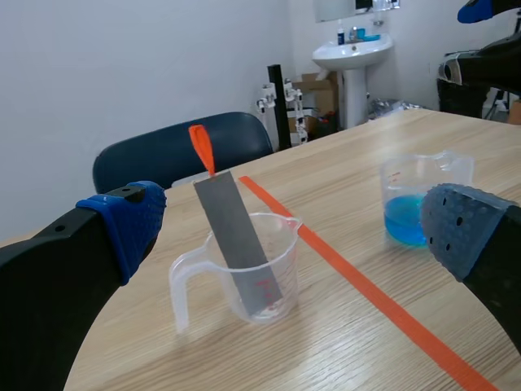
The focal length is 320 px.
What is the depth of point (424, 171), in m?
0.408
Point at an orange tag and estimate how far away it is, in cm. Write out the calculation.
Position in the image: (201, 147)
Endpoints: (195, 125), (212, 175)
Apparent span = √((212 - 195)² + (175 - 125)²) = 53 px
Physical span ≈ 5.6 cm
Distance from the camera = focal length · physical span / apparent span = 320 · 5.6 / 53 = 33.8 cm
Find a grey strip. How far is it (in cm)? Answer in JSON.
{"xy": [232, 232], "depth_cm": 33.4}
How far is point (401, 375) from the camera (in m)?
0.260
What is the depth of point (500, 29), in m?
1.991
